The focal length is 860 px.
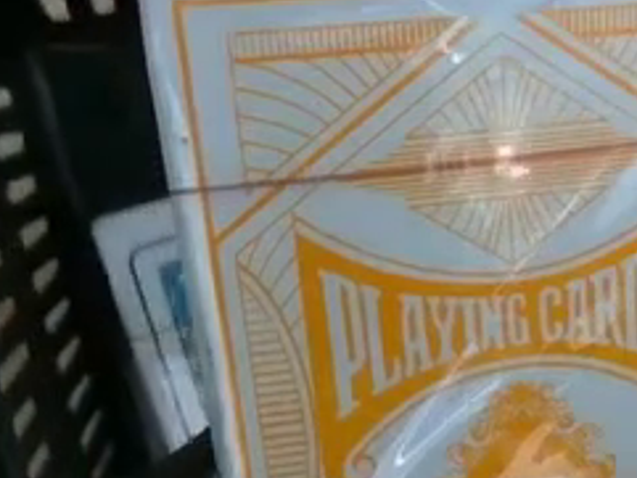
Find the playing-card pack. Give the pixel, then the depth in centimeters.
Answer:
(487, 341), 9.0 centimeters

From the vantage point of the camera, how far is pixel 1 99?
0.139 m

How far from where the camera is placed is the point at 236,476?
0.090 metres

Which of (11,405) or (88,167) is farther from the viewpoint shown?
(88,167)

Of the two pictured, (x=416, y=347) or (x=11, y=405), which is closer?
(x=416, y=347)

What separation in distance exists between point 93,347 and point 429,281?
8.9 cm

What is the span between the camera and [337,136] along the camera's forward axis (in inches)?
3.36

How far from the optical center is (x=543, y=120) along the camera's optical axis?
85 mm

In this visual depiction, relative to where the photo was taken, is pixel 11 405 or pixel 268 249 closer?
pixel 268 249

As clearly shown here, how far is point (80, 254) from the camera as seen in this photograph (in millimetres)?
157

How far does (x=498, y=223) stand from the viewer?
0.087 meters

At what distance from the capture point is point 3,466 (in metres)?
0.111

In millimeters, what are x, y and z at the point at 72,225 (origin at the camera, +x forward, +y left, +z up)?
(157, 42, 2)

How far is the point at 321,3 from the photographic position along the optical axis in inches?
3.25

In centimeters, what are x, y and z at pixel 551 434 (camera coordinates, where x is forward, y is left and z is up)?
(9.2, -2.6, -2.2)

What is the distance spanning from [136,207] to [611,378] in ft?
0.281

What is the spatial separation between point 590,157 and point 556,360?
2.2cm

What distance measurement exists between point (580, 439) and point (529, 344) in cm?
1.3
